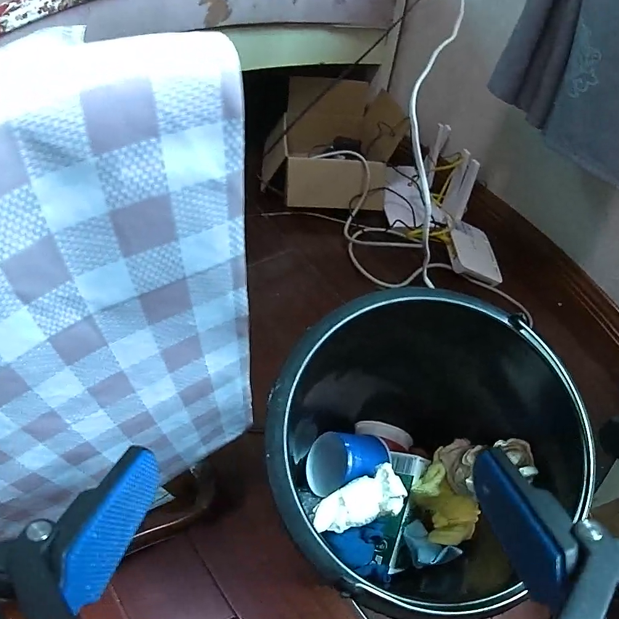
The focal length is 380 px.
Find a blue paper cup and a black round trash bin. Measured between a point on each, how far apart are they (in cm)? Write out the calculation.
Blue paper cup: at (338, 457), depth ~ 35.7 cm
Black round trash bin: at (440, 365), depth ~ 33.8 cm
Offset across the image ~ 13.1 cm
Depth offset = 35.7 - 33.8 = 1.9 cm
Distance = sqrt(offset across the image**2 + depth offset**2) = sqrt(13.1**2 + 1.9**2) = 13.2 cm
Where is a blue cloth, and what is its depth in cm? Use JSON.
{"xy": [355, 546], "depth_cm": 30.6}
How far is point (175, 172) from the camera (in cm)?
7.6
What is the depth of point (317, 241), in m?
0.677
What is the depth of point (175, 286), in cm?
10.4
